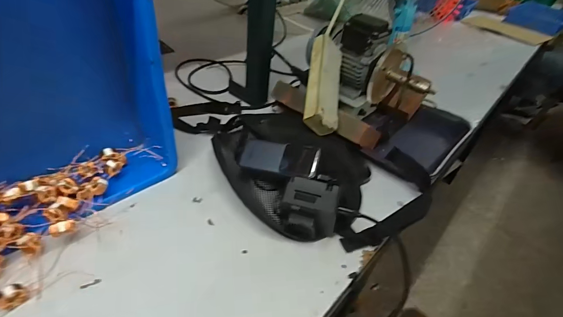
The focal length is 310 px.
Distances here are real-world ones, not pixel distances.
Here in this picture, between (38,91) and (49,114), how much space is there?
0.034 meters

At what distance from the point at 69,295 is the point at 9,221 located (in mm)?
119

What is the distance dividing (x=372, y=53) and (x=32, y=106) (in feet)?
1.829

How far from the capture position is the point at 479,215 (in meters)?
1.529

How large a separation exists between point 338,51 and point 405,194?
0.298 metres

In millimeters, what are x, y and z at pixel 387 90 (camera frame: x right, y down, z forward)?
(223, -143, 657)

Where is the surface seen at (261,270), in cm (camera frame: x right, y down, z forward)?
(-2.7, 14.8, 41.4)

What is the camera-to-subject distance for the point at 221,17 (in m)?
1.299

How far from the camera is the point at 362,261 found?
17.13 inches

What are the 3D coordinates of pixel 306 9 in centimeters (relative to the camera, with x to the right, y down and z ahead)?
(10.3, -61.2, 129.1)

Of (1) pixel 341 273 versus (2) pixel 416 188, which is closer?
(1) pixel 341 273

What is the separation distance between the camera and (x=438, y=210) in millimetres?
1606

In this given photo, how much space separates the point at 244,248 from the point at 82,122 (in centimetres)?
30.9

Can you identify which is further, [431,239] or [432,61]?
[431,239]

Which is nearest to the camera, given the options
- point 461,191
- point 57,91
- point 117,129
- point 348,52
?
point 57,91

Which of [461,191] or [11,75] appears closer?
[11,75]

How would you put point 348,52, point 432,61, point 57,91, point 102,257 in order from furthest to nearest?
point 432,61 → point 348,52 → point 57,91 → point 102,257

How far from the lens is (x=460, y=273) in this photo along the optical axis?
123.0 centimetres

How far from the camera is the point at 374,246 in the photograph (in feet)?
1.467

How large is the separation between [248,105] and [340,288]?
43.1cm

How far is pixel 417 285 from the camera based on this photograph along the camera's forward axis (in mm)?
1273

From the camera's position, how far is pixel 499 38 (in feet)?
4.278

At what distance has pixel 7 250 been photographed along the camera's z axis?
373mm
